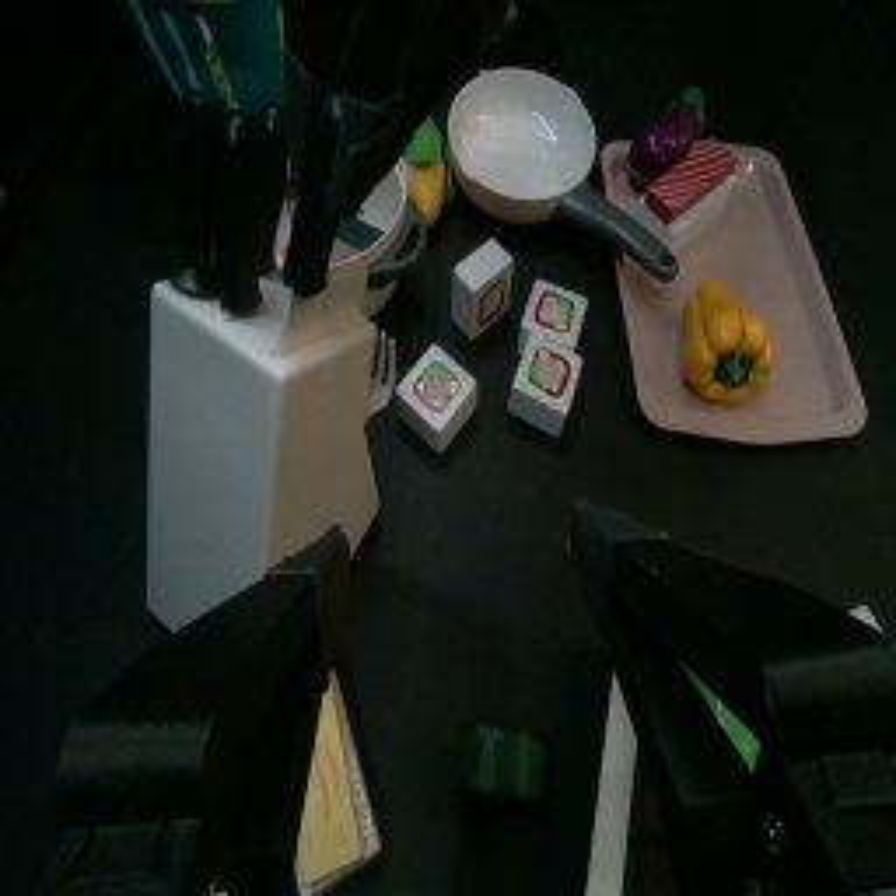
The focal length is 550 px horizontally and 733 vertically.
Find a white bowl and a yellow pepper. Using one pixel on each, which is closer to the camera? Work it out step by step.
White bowl: pixel (526, 138), depth ≈ 45.6 cm
Yellow pepper: pixel (726, 341), depth ≈ 32.6 cm
Comparison: 32.6 < 45.6
Closer: yellow pepper
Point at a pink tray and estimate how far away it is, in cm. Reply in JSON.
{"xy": [799, 355], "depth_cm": 38.0}
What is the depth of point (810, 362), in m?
0.377
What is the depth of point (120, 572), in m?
0.304
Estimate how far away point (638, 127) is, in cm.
48.0
